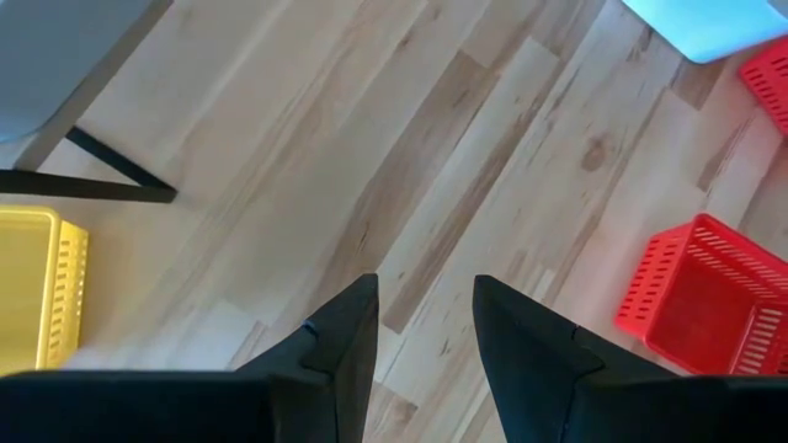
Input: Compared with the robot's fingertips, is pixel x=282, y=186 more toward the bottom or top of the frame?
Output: top
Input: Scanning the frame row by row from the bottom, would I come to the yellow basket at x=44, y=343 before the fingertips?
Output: yes
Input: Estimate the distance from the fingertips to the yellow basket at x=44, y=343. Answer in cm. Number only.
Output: 26.0
